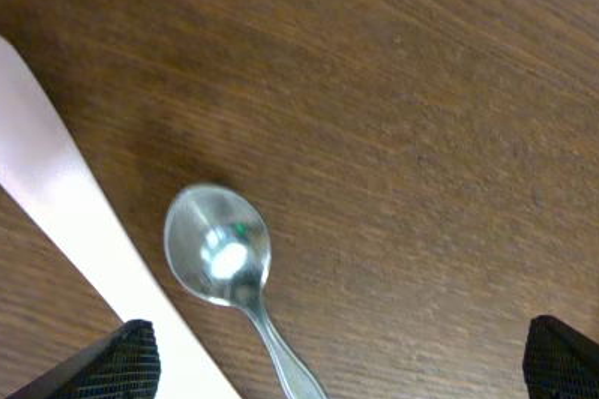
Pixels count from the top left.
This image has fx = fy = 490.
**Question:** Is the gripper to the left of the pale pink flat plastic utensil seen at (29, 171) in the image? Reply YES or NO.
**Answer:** NO

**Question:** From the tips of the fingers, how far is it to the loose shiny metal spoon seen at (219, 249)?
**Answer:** 0.053 meters

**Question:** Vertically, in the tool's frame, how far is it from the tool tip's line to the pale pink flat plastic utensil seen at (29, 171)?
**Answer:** 0.018 meters up

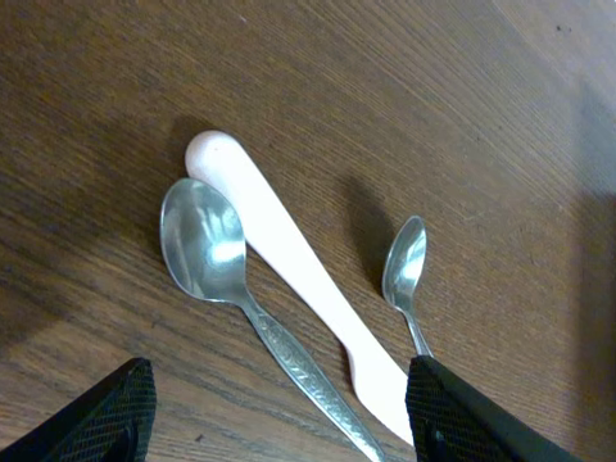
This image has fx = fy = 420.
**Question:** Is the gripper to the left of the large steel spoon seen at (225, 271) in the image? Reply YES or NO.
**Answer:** NO

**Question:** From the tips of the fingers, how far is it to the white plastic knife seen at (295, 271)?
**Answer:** 0.057 meters

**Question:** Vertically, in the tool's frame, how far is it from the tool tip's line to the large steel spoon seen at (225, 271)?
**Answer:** 0.005 meters up

